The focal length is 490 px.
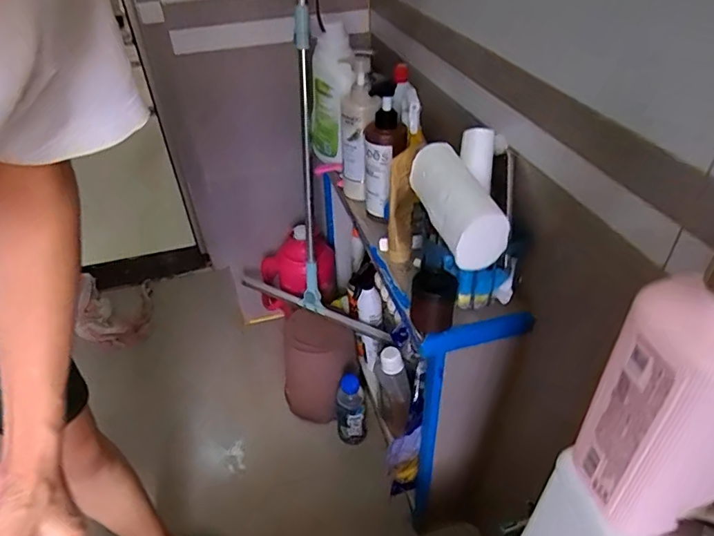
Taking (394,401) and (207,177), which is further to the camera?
(207,177)

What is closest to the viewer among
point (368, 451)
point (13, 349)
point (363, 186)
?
point (13, 349)

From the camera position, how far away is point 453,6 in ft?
2.129

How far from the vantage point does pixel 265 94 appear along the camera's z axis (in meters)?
1.230

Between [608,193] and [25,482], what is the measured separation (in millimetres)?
575

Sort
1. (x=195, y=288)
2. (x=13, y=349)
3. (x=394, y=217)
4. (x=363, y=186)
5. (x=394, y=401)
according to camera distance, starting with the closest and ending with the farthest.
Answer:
(x=13, y=349) < (x=394, y=217) < (x=363, y=186) < (x=394, y=401) < (x=195, y=288)

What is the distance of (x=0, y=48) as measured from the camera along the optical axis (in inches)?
8.43

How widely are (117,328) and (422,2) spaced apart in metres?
1.213

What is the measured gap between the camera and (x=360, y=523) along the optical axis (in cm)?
121.0

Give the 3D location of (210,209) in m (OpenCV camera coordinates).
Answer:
(-0.443, -0.176, 1.487)

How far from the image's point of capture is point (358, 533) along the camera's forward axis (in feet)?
3.951

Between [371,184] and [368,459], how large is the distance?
29.51 inches

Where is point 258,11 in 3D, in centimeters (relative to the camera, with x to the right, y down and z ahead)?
(-19.4, -50.5, 96.8)

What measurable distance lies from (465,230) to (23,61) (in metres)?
0.424

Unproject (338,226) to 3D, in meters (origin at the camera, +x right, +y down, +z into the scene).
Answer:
(-0.050, -0.115, 1.353)

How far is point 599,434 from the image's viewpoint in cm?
32.5

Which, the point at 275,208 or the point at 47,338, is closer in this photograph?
the point at 47,338

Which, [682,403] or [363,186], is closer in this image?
[682,403]

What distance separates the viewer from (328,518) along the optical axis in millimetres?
1234

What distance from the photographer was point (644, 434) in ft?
0.935

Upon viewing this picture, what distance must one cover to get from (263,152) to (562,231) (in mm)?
916

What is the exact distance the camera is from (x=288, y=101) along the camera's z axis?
46.85 inches

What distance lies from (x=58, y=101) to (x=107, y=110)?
0.028m
